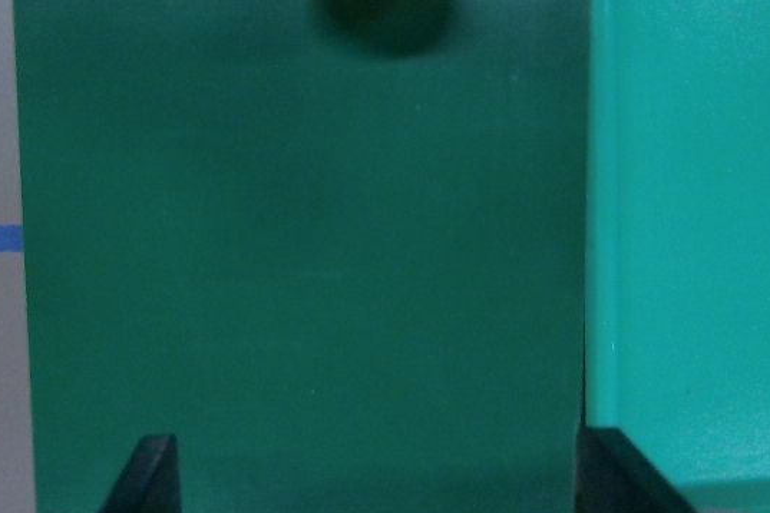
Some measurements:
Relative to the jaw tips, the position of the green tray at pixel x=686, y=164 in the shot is higher.
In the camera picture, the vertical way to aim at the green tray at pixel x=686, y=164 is up.
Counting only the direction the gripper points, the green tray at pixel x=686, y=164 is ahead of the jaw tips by 97 millimetres.
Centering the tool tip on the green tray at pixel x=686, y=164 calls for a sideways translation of 122 millimetres right.
